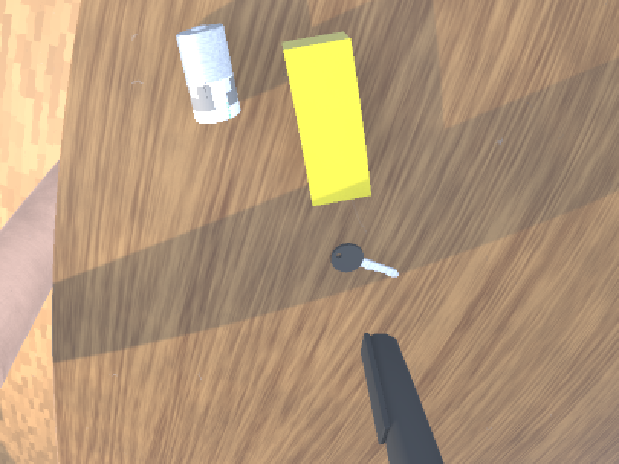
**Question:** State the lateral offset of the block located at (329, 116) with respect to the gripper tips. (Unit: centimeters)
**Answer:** Right 5.8 centimeters

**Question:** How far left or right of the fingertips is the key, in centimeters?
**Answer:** Right 8.8 centimeters

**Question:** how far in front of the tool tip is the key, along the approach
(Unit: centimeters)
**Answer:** Approximately 19.5 centimeters

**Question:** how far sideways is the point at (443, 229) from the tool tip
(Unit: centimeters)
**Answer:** Right 14.8 centimeters

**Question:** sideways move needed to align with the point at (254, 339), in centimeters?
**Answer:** Right 1.7 centimeters

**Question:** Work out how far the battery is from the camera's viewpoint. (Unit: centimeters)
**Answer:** Approximately 24.9 centimeters

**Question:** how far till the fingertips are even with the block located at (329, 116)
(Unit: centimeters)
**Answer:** Approximately 17.7 centimeters

